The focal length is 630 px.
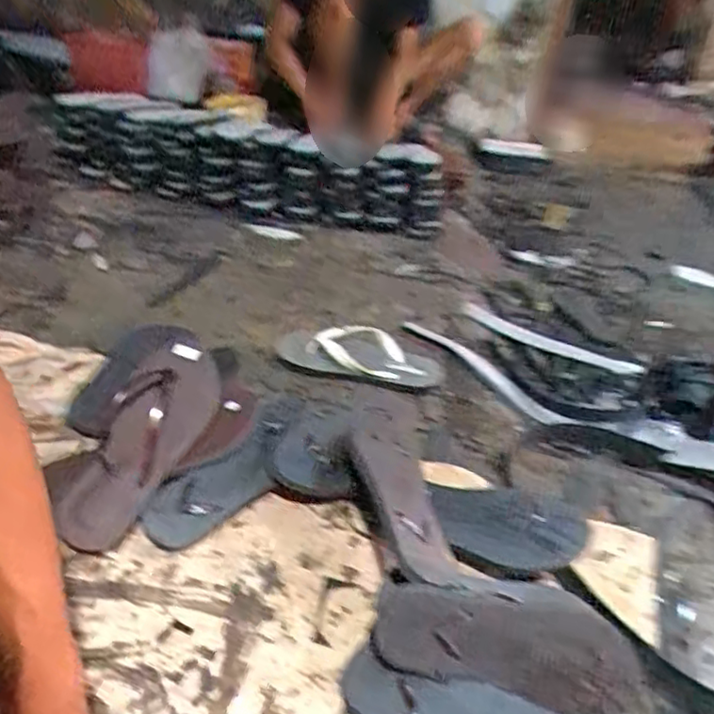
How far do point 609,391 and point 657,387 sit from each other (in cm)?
7.7

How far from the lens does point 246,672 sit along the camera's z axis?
0.554 meters

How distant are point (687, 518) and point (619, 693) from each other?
31.2 centimetres

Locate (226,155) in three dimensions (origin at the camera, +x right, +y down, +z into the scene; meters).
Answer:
(-0.313, -0.482, 1.517)

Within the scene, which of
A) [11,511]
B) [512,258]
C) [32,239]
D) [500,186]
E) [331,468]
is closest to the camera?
[11,511]

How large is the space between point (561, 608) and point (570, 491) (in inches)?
10.37

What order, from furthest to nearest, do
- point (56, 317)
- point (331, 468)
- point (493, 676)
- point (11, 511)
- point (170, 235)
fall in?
point (170, 235)
point (56, 317)
point (331, 468)
point (493, 676)
point (11, 511)

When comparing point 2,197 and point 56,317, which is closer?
point 56,317

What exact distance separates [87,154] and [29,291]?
2.199 ft

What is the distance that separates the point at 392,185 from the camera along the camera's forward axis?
147.2cm

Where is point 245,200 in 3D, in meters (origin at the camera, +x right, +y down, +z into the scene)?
(-0.266, -0.373, 1.506)

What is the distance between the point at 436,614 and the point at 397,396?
40.7cm

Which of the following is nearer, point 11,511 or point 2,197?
point 11,511

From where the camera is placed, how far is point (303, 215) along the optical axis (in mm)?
1532

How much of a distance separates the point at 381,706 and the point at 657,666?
25.8 cm

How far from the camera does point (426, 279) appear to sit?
51.06 inches

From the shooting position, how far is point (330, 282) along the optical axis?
1281mm

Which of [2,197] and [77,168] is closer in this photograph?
[2,197]

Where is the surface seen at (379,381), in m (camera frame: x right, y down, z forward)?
(0.033, 0.036, 0.939)

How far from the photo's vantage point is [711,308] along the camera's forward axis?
4.910ft

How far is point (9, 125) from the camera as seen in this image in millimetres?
1227

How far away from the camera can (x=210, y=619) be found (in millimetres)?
593

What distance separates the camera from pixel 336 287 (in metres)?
1.272
